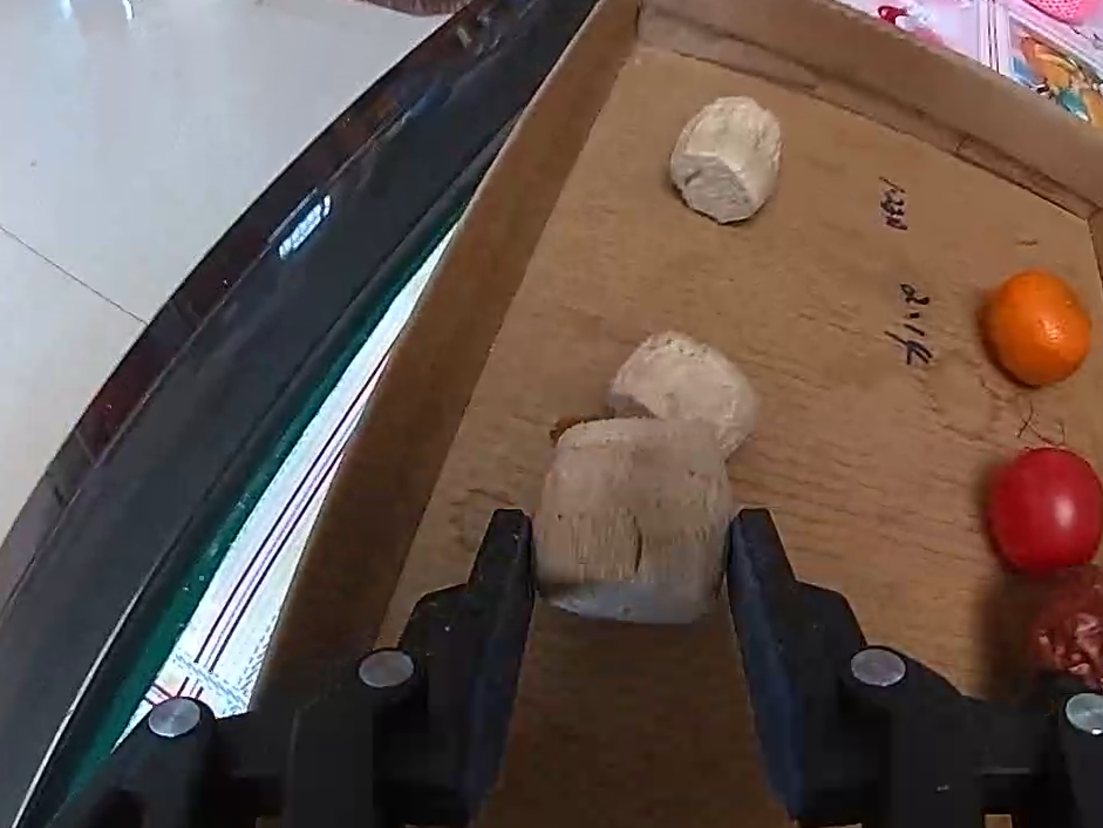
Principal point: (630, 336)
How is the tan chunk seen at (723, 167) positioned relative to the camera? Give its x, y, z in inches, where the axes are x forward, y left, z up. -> [7.2, -0.9, 1.8]
